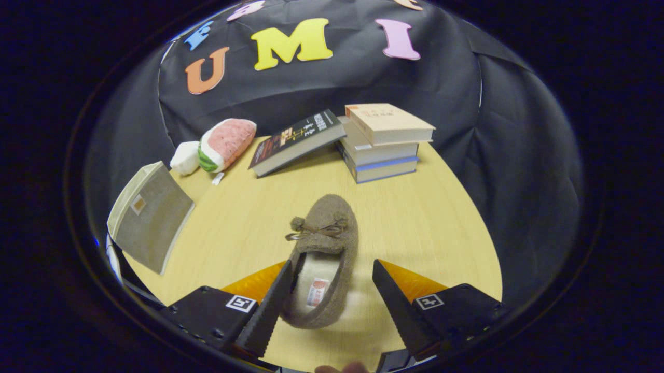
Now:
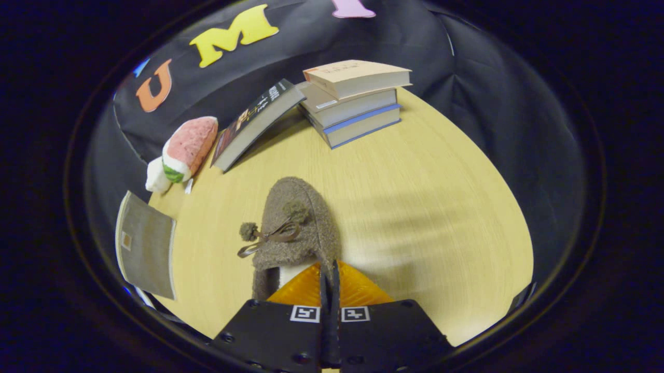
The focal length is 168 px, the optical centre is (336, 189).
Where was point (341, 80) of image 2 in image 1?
[379, 129]
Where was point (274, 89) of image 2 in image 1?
[319, 117]
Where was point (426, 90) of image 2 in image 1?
[444, 143]
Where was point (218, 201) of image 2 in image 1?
[247, 201]
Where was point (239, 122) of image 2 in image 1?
[283, 138]
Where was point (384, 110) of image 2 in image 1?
[405, 160]
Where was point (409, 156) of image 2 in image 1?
[415, 201]
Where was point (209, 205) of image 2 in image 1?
[236, 202]
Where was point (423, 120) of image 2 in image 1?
[433, 174]
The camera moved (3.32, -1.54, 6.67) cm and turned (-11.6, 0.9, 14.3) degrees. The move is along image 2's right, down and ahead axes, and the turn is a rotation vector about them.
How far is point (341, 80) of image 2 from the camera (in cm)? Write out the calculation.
In image 1: (379, 129)
Lens distortion: too large to triangulate
Depth by eye: about 19.8 cm
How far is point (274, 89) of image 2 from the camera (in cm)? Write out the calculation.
In image 1: (319, 117)
Lens distortion: too large to triangulate
Depth by eye: about 30.3 cm
